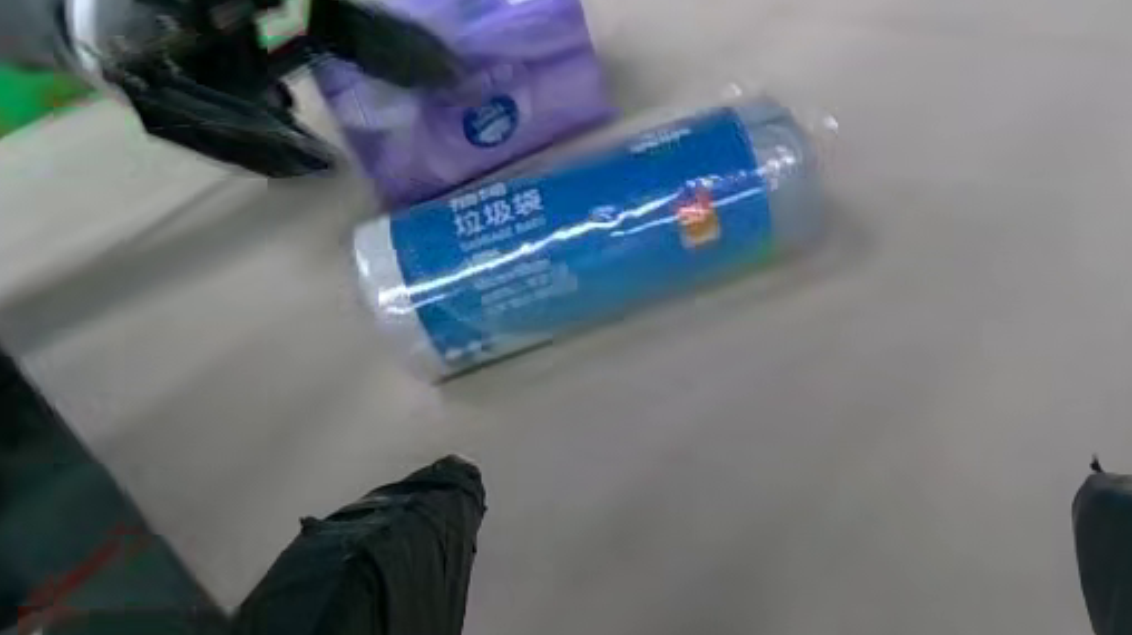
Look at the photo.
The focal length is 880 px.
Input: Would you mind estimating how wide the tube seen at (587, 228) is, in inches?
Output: Best guess: 2.2 inches.
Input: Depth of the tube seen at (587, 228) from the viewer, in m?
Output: 0.274 metres, roughly.
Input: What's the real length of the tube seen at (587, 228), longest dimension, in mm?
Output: Somewhere around 153 millimetres.
